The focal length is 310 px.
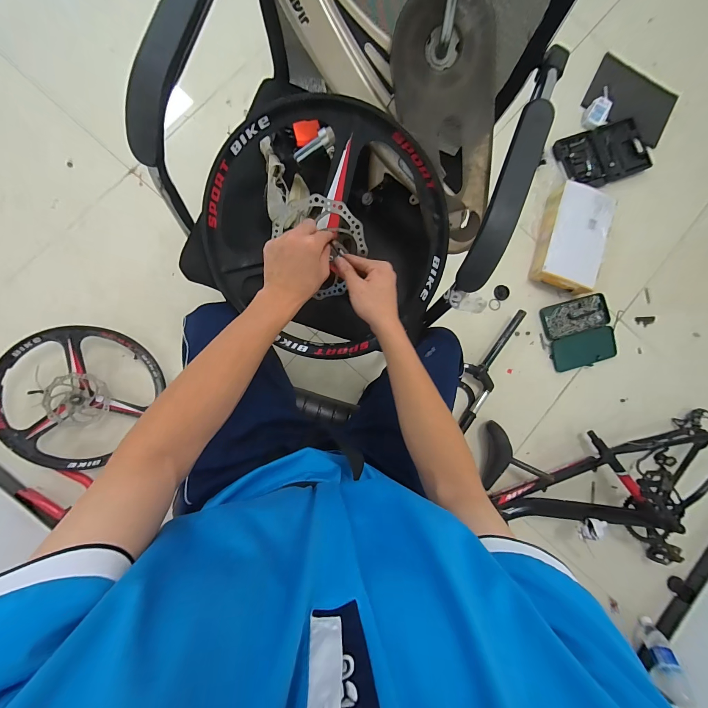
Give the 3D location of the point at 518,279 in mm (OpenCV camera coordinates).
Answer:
(591, -268, 1110)

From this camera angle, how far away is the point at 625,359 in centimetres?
113.7

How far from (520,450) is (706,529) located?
0.726m

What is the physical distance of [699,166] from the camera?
3.787ft

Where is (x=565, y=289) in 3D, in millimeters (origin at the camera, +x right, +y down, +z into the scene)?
(735, -226, 1077)

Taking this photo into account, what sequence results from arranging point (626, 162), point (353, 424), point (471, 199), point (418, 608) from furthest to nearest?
point (626, 162)
point (353, 424)
point (471, 199)
point (418, 608)

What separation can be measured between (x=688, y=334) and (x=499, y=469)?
0.875 meters

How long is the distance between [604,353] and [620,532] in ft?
2.272

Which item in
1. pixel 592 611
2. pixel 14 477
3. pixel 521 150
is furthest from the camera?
pixel 14 477

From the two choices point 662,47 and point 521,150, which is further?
point 662,47

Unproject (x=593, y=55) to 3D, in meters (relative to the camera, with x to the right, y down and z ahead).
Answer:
(0.884, -1.100, 1.142)

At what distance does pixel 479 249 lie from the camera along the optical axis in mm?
439

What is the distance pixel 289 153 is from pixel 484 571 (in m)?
0.693

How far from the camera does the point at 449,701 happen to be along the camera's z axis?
0.162 meters

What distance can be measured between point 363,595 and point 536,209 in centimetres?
137.7

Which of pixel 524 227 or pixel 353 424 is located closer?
pixel 353 424

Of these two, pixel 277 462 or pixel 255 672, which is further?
pixel 277 462

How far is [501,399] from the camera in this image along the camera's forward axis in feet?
3.685

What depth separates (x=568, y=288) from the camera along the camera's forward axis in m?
1.059

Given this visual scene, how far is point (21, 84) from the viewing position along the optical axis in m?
0.983

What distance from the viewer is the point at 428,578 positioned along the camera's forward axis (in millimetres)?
230

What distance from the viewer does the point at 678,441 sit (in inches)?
44.41

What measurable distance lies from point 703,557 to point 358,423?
59.27 inches
